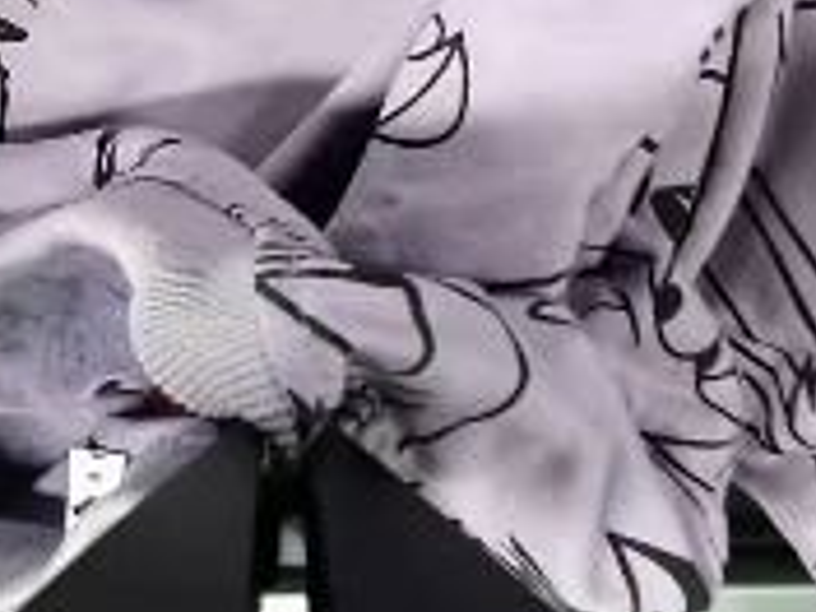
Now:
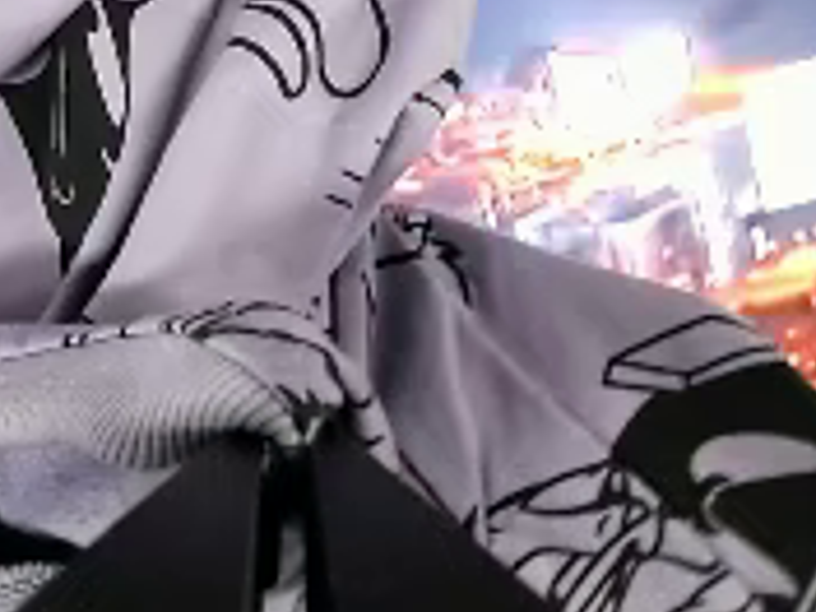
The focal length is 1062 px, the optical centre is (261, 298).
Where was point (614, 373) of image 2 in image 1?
out of view
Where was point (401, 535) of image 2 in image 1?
on the gripper
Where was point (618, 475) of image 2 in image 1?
out of view
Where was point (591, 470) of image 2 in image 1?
out of view
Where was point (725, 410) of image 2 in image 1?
out of view
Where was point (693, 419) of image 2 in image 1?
out of view
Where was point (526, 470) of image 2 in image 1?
out of view
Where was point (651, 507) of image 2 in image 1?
out of view
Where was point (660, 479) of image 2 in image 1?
out of view
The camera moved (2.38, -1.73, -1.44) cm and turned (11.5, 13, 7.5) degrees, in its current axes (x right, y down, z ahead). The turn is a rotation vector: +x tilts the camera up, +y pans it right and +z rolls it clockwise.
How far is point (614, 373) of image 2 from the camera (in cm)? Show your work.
In image 1: out of view, so can't triangulate
Estimated depth ≈ 27.4 cm
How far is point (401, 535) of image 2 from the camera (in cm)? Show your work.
In image 1: it moves with the camera, so can't triangulate
Estimated depth ≈ 15.6 cm
